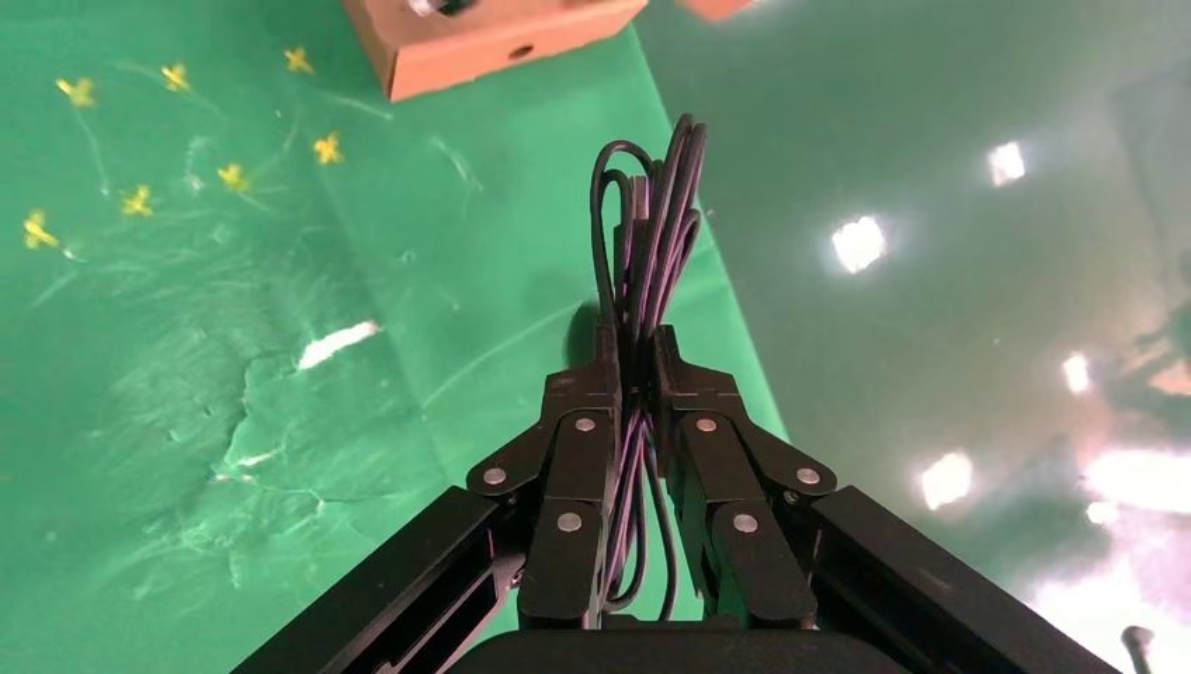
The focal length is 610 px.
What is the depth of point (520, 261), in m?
0.404
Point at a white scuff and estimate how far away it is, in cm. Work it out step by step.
Pixel: (325, 347)
Edges: (298, 362), (375, 321)
Apparent size = sqrt((375 - 298)^2 + (362 - 321)^2) = 87 px
True size ≈ 4.7 cm
Depth = focal length * true size / apparent size = 610 * 4.7 / 87 = 33.0 cm
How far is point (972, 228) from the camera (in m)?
0.639
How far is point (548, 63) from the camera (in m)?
0.424
